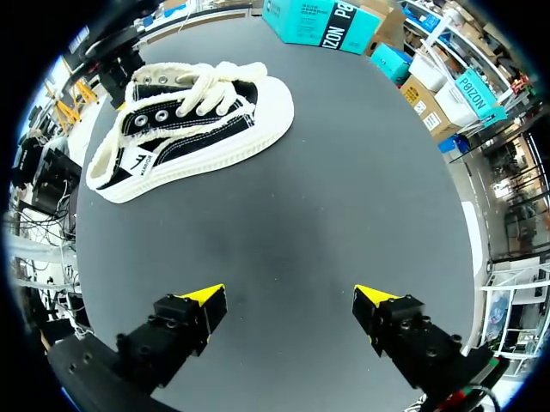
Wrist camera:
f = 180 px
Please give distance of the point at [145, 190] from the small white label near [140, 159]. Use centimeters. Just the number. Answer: 5.6
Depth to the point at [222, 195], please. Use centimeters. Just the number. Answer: 17.4
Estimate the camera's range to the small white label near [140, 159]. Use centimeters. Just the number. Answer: 11.6
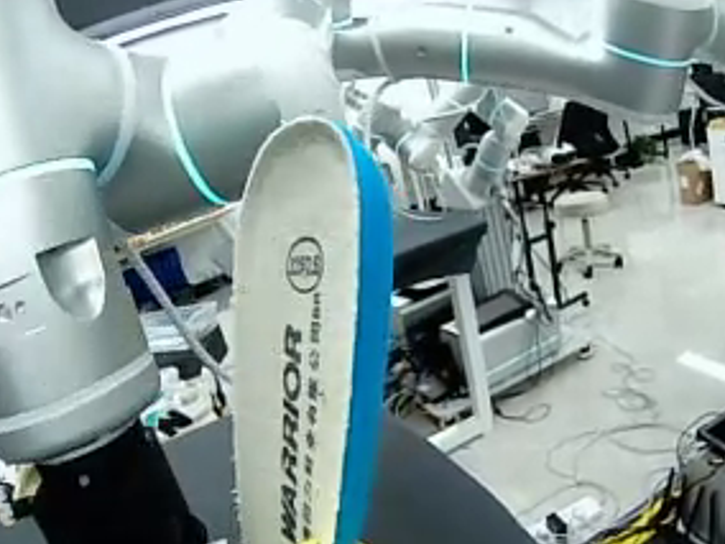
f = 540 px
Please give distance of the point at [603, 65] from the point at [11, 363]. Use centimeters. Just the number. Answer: 58.6
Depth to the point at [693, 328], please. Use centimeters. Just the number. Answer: 210.0
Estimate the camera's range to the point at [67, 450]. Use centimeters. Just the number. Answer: 19.9
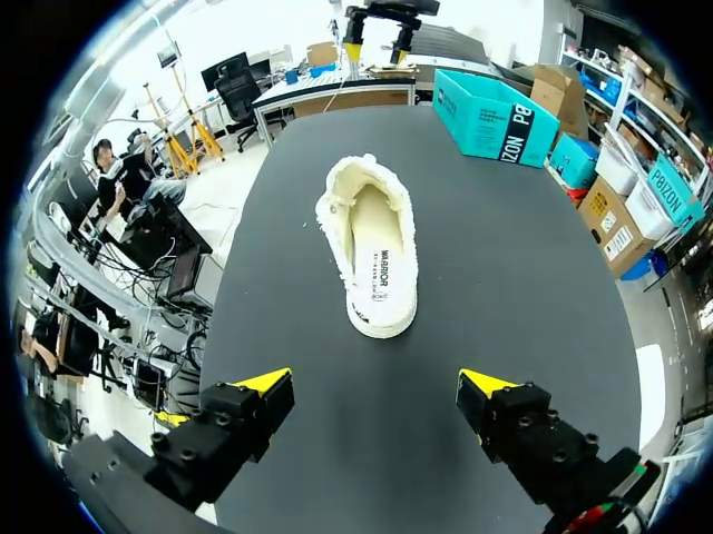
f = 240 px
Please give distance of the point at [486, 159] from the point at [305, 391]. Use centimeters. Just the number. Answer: 54.5
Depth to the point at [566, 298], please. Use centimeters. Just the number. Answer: 25.9
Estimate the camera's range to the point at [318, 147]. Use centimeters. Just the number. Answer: 47.0
